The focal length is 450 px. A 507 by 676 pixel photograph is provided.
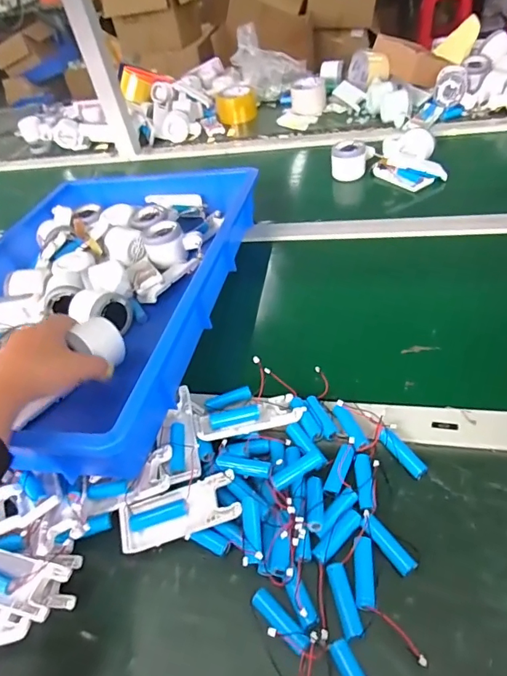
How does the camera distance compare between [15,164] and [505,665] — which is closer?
[505,665]

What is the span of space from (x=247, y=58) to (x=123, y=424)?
40.74 inches

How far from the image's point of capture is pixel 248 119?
107.6 centimetres

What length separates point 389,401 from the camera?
0.47 m

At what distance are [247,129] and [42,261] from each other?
0.66m

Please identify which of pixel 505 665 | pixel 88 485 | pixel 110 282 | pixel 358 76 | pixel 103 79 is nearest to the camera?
pixel 505 665

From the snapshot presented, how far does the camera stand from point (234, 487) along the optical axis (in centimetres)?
39.2

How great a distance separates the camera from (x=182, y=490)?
399 millimetres

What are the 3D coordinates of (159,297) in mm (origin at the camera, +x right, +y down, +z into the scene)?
(-124, -54, 593)

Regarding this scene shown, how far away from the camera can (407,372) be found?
1.600ft

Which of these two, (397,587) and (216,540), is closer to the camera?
(397,587)

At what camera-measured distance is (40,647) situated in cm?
36.1

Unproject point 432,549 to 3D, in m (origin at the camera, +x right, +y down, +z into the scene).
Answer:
(0.143, 0.169, 0.361)

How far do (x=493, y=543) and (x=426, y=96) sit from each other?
85.6cm

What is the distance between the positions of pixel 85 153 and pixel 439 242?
2.846ft

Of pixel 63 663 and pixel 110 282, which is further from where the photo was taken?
pixel 110 282

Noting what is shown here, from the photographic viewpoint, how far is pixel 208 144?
0.99 metres

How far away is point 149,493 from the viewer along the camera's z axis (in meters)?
0.40

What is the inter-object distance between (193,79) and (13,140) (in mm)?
566

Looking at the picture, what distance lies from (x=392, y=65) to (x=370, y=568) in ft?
3.22

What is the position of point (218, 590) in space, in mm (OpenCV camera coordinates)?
(-29, 206, 368)

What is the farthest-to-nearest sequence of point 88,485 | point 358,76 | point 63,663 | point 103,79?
point 358,76 → point 103,79 → point 88,485 → point 63,663

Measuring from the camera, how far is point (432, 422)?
0.44 m
